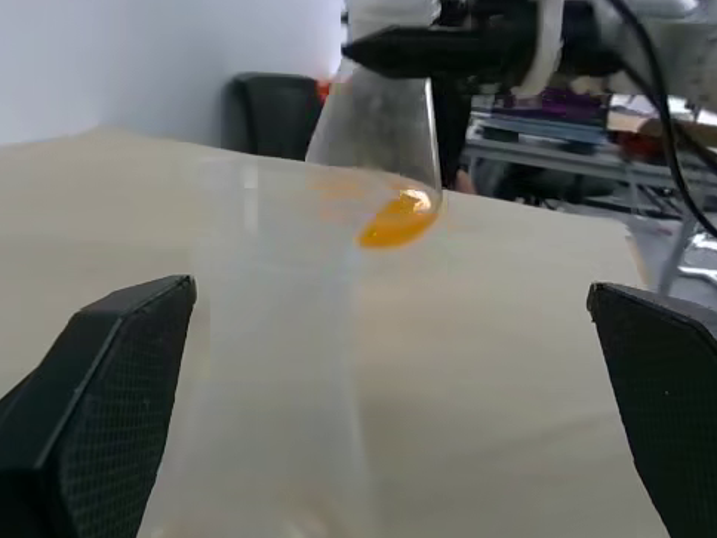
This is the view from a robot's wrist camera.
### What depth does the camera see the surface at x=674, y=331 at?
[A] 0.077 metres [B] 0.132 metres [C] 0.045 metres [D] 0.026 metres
A

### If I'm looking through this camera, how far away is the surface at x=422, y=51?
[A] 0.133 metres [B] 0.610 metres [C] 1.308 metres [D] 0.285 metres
D

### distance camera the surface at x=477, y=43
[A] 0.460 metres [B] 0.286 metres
B

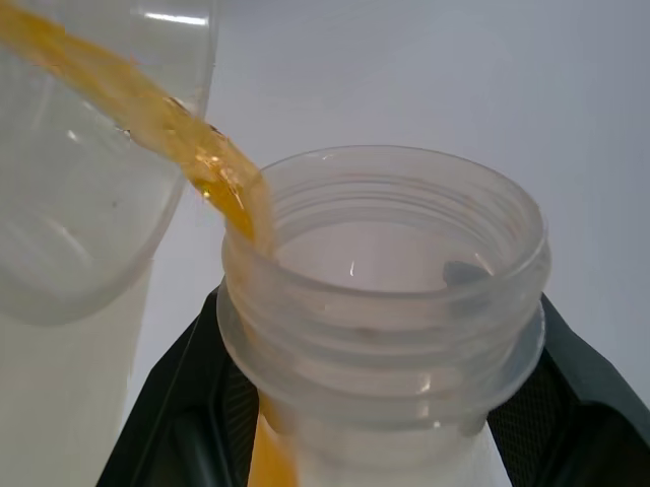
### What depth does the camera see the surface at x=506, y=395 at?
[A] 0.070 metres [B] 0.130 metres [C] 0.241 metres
A

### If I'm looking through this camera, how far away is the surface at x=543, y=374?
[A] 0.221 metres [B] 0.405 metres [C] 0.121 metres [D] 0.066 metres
D

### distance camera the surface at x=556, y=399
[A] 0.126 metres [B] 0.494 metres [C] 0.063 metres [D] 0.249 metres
C

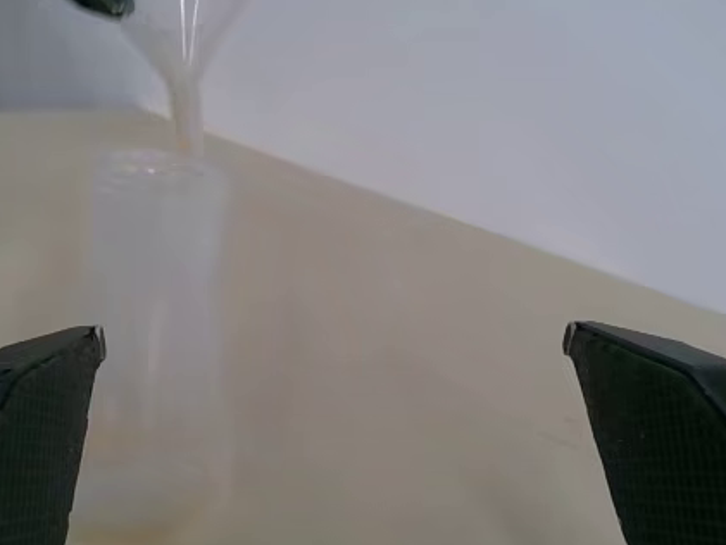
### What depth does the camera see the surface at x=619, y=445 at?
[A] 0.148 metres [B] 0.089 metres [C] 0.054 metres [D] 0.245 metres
B

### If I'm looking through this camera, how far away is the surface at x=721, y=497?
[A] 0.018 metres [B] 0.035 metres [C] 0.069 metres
C

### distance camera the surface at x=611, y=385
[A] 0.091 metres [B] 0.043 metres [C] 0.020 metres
A

